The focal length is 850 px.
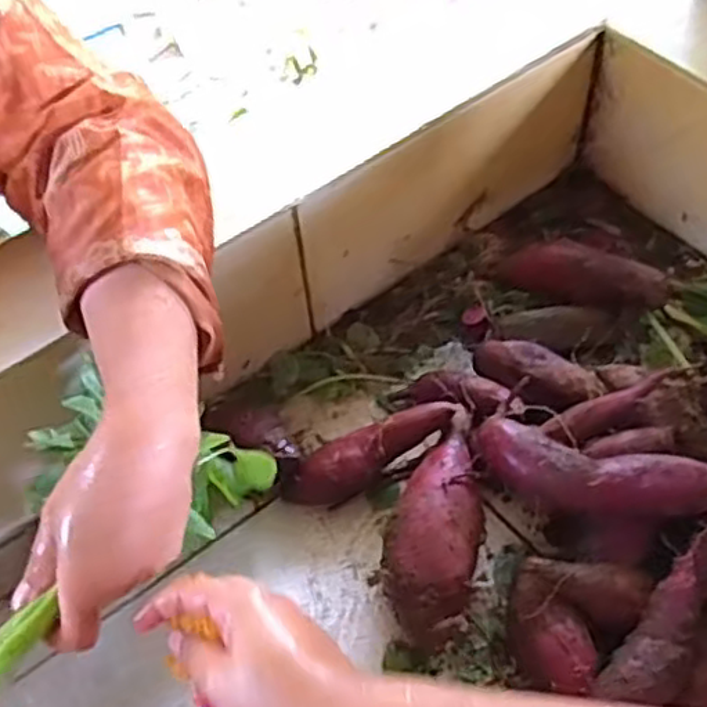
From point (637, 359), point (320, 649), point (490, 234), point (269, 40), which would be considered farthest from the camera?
point (269, 40)

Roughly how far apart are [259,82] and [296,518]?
221.7 cm

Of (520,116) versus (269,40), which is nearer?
(520,116)

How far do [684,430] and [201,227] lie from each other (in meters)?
0.35

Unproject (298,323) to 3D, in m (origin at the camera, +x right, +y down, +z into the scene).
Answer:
(-0.045, -0.023, 0.705)

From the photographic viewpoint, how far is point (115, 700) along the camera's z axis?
53.4 centimetres

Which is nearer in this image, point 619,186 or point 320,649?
point 320,649

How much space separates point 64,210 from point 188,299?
96mm

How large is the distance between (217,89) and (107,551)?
7.896 ft

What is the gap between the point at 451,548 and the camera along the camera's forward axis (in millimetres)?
530

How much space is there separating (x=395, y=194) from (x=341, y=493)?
0.24 meters

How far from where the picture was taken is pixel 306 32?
2611 millimetres

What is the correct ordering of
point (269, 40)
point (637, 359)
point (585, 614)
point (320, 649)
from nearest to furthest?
point (320, 649) → point (585, 614) → point (637, 359) → point (269, 40)

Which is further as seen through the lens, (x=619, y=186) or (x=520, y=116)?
(x=619, y=186)

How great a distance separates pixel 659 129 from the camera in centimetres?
72.3

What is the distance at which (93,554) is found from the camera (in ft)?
1.41

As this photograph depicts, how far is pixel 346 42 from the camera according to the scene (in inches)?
101.13

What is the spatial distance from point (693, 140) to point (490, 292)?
20.2 centimetres

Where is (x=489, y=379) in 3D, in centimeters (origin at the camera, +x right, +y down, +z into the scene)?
(10.1, 2.1, 63.3)

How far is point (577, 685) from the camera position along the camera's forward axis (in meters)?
0.49

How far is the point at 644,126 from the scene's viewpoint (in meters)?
0.73

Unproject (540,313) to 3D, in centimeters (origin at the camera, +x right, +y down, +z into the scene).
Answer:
(15.3, -3.2, 70.0)

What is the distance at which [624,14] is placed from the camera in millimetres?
803
